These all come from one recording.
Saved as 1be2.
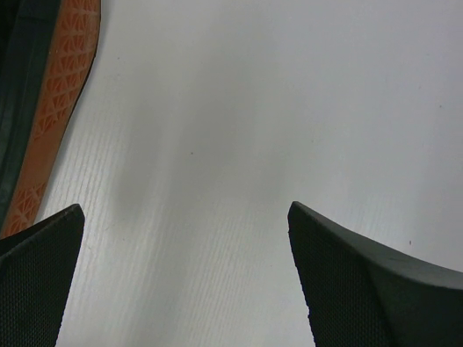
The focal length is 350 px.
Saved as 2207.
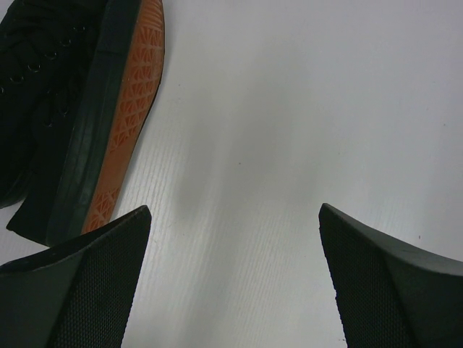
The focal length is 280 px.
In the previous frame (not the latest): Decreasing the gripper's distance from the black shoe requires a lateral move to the left.
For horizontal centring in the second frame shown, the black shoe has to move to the right.
